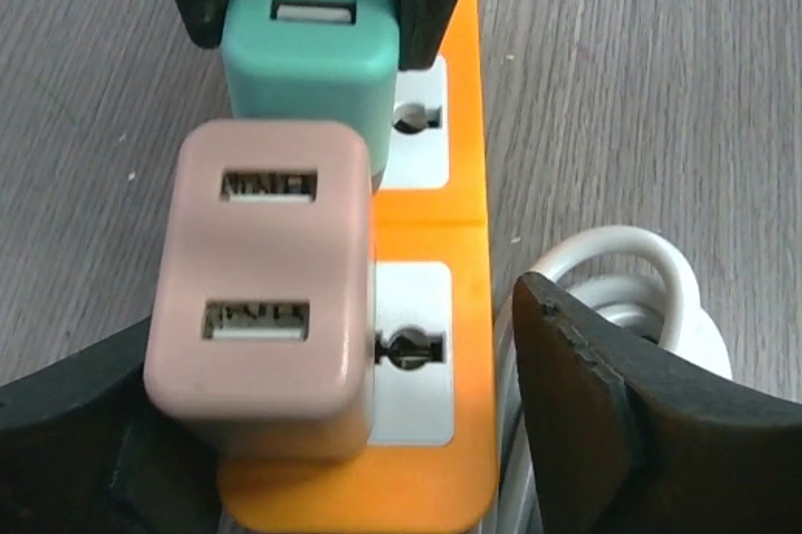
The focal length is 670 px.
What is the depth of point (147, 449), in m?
0.084
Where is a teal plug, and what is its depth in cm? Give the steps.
Location: (308, 45)
Endpoints: (228, 11), (399, 30)
Apparent size = √((399 - 228)² + (30 - 11)²) = 172 px
Real size ≈ 2.5 cm
Depth = focal length · real size / apparent size = 670 · 2.5 / 172 = 9.7 cm
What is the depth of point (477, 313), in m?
0.121
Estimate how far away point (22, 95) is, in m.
0.181
